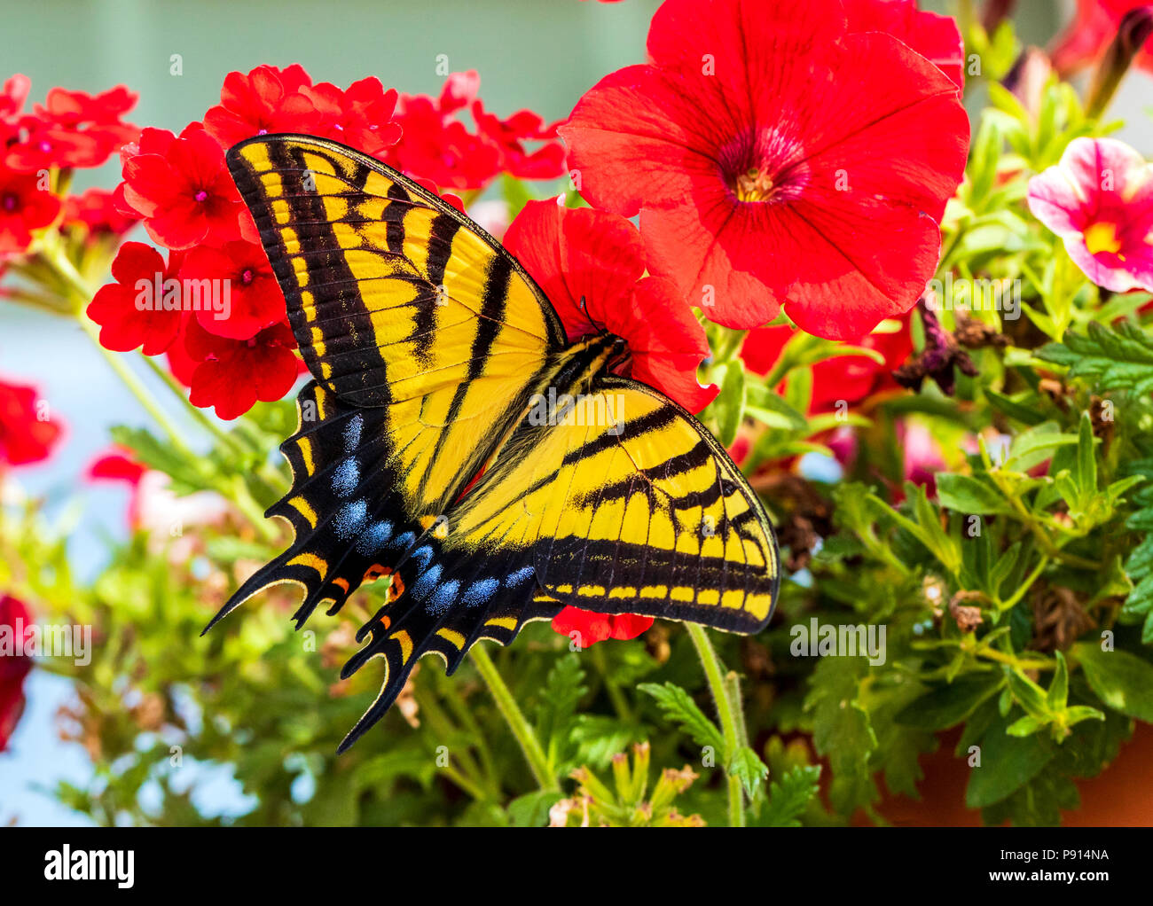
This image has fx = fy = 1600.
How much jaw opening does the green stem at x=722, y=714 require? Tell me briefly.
Something like 4 millimeters.

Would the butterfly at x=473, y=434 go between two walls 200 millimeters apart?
yep

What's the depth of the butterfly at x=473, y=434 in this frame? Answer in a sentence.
Its depth is about 237 millimeters.

